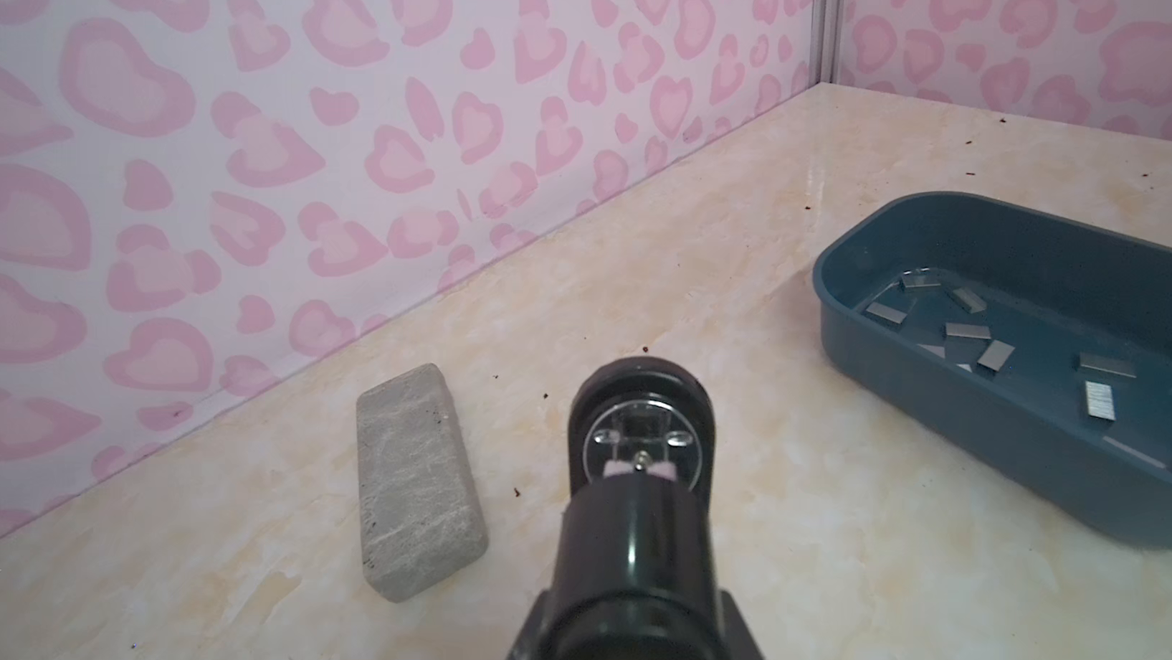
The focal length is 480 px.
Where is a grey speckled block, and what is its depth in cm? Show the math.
Position in the image: (417, 497)
Endpoints: (359, 496), (468, 468)
Apparent size = sqrt((468 - 359)**2 + (496 - 468)**2) = 113 px
Actual size ~ 7.1 cm
Depth = focal length * actual size / apparent size = 480 * 7.1 / 113 = 30.2 cm
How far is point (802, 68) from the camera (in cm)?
76.0
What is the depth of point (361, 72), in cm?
43.9
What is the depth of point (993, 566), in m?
0.25
